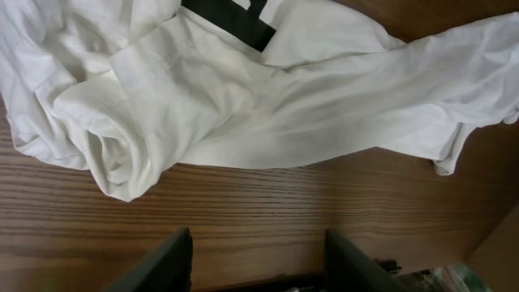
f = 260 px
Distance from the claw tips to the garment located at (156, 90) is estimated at 114 mm.
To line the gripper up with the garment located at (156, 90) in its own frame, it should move 63 mm left and 32 mm up.
